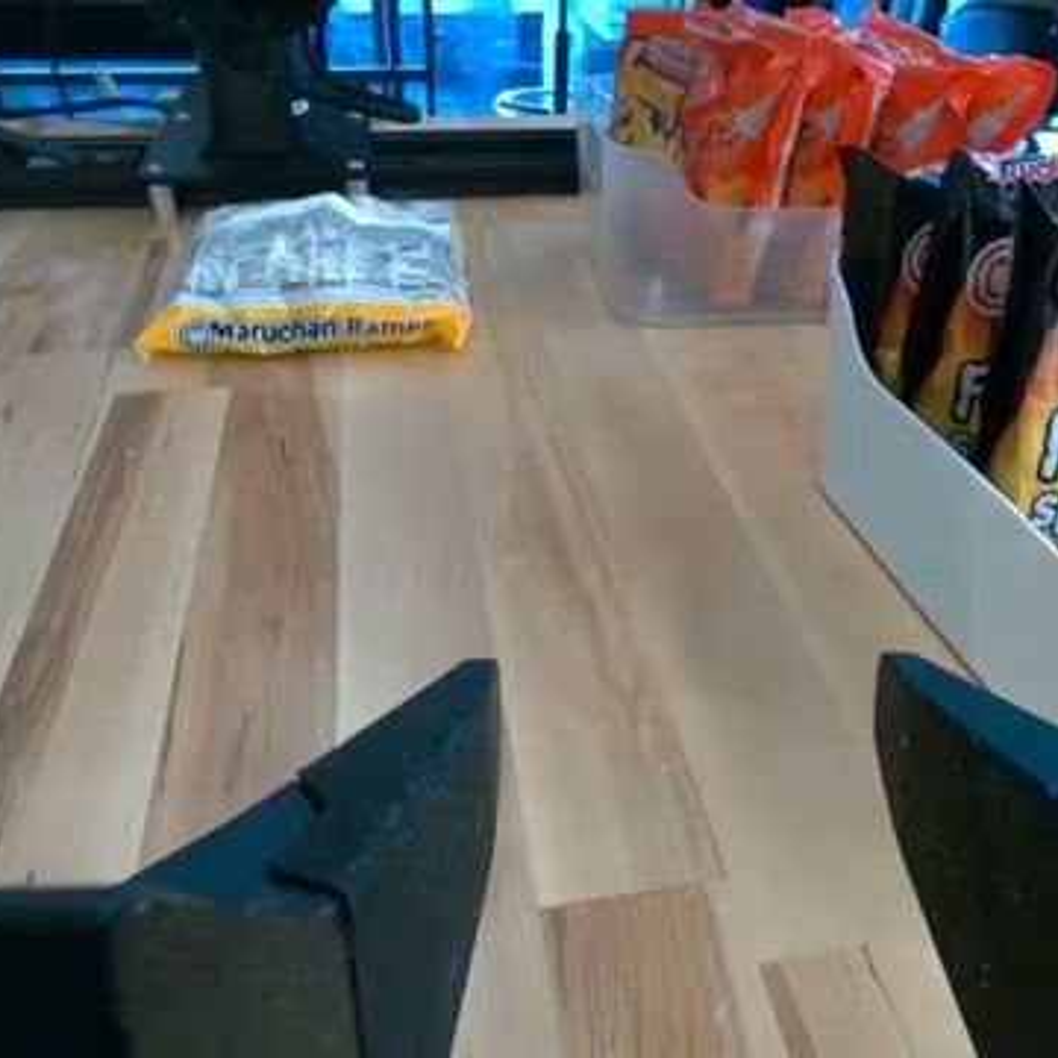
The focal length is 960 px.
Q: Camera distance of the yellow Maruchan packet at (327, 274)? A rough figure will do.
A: Around 0.41 meters.
